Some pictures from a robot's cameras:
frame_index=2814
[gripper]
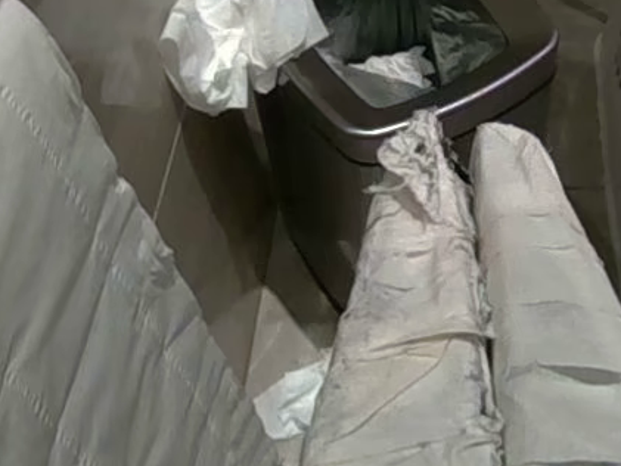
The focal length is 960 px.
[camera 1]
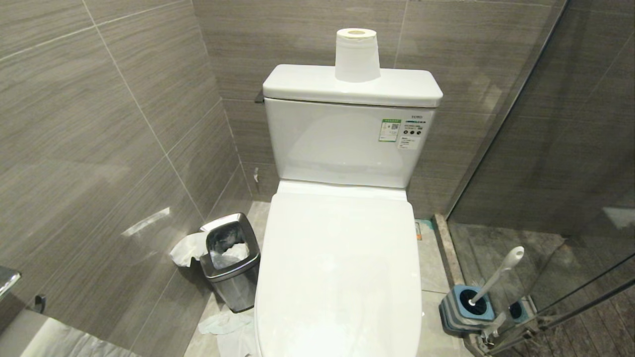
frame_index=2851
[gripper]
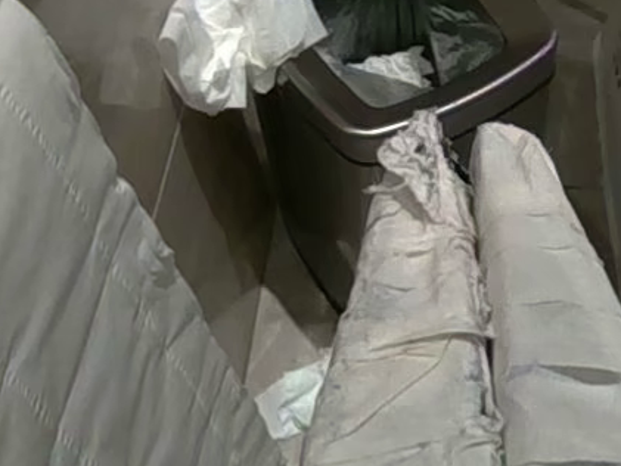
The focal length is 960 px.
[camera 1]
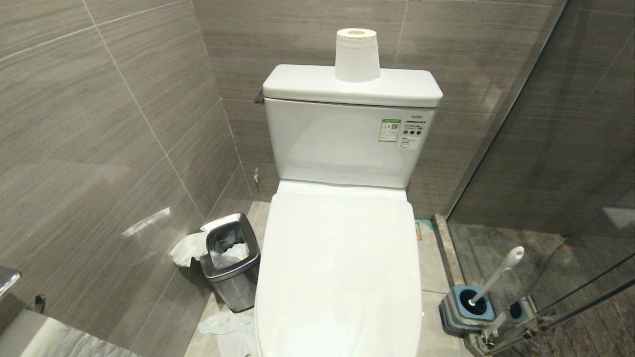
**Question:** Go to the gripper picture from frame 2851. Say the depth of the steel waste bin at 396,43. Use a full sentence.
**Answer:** The estimated depth of the steel waste bin at 396,43 from the camera is 79.2 centimetres.

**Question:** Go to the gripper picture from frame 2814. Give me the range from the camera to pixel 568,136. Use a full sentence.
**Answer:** The camera sees pixel 568,136 at a depth of 97.1 centimetres.

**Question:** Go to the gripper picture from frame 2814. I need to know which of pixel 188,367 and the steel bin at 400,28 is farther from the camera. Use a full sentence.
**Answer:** As for pixel 188,367 and the steel bin at 400,28, the farther away is the steel bin at 400,28.

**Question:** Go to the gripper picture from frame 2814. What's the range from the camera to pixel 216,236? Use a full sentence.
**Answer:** Relative to the camera, pixel 216,236 sits at a depth of 73.2 centimetres.

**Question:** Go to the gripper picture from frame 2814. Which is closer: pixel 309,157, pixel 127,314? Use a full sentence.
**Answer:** For pixel 309,157 versus pixel 127,314, closer to the camera is pixel 127,314.

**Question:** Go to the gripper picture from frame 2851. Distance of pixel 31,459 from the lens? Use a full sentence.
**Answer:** Pixel 31,459 appears at a camera distance of 23.7 centimetres.

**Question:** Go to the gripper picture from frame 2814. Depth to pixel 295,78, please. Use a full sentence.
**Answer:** Measured from the camera, pixel 295,78 is 62.0 centimetres away.

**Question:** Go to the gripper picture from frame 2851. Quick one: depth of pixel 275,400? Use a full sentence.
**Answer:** Seen from the camera, pixel 275,400 lies at a depth of 80.7 centimetres.

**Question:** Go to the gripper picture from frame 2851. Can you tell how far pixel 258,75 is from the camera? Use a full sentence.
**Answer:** The camera's distance to pixel 258,75 comes out to 63.7 centimetres.

